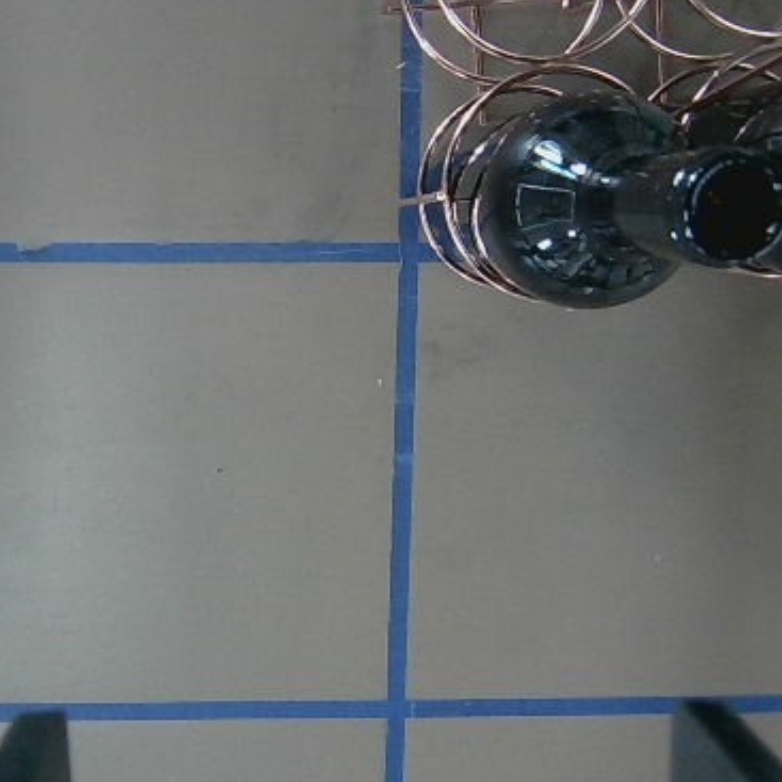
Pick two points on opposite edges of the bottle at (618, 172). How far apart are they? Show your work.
True size: about 6.7 cm
Opposite edges: (594, 94), (653, 287)
Size in the image = sqrt((653 - 594)^2 + (287 - 94)^2) = 202 px
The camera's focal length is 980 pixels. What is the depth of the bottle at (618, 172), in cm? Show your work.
Depth = focal length * true size / size in the image = 980 * 6.7 / 202 = 32.5 cm
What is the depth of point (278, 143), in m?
0.47
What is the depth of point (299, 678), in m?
0.51
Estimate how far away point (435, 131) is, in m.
0.47
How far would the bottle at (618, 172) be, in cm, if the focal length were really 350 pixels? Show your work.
Depth = focal length * true size / size in the image = 350 * 6.7 / 202 = 11.6 cm
